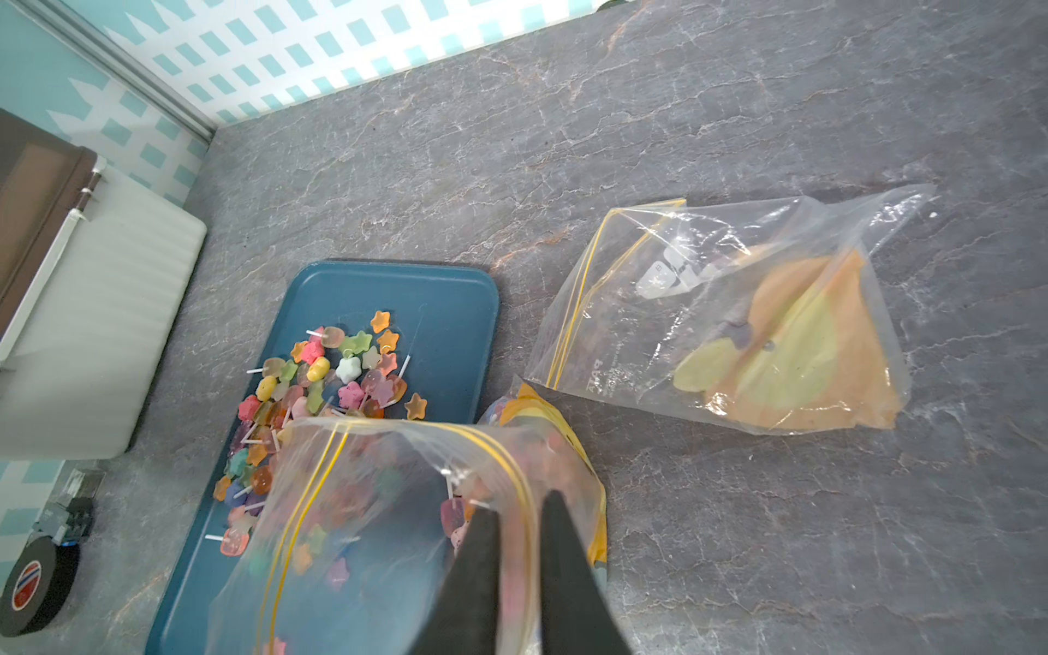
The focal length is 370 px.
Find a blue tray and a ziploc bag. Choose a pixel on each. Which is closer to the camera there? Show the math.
Blue tray: pixel (442, 301), depth ≈ 35.6 cm
Ziploc bag: pixel (718, 312), depth ≈ 27.2 cm
Compare the depths: 27.2 < 35.6
Closer to the camera: ziploc bag
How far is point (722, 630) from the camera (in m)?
0.212
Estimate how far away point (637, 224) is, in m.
0.313
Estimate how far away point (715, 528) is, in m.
0.229
